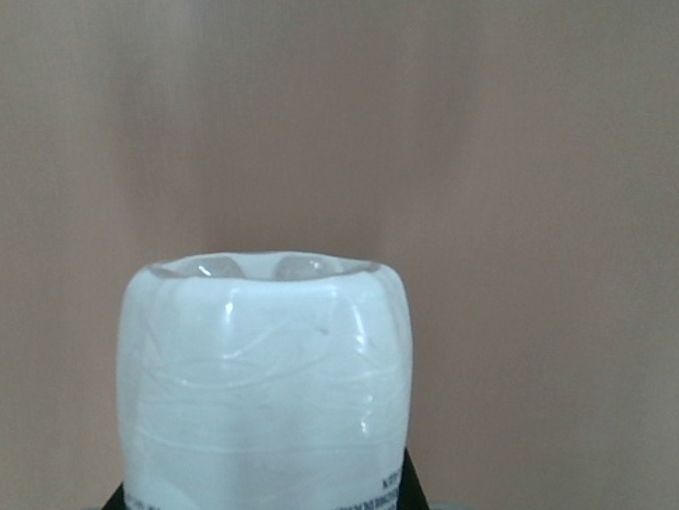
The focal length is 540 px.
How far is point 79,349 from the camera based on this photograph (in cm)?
23.0

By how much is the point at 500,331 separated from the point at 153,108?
0.19 meters

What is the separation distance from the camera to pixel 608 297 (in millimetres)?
274

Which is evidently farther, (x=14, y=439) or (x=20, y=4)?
(x=14, y=439)

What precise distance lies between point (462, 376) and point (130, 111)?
19.3cm

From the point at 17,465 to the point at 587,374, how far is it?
0.28 m

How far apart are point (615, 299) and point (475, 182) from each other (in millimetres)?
96

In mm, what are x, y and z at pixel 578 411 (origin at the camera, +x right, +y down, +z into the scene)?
(123, 81, 282)

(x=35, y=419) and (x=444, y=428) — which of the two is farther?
(x=444, y=428)

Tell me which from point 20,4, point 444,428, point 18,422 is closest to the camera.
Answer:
point 20,4

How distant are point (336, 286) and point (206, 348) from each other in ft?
0.10

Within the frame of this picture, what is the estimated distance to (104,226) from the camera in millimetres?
224

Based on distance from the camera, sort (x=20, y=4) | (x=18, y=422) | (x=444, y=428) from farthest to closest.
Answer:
(x=444, y=428) > (x=18, y=422) > (x=20, y=4)

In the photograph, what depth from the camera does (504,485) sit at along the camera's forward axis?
283mm

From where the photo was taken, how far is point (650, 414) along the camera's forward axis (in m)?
0.29

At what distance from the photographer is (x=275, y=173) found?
9.18 inches

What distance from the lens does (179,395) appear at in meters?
0.11

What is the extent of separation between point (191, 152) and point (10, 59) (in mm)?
77

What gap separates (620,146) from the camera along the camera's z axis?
259mm

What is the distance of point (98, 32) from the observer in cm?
21.1

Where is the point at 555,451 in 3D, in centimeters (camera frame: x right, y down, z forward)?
(11.2, 10.3, 28.4)

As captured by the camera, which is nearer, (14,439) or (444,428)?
(14,439)

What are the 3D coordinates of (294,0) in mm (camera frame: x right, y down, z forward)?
(-18, -103, 222)
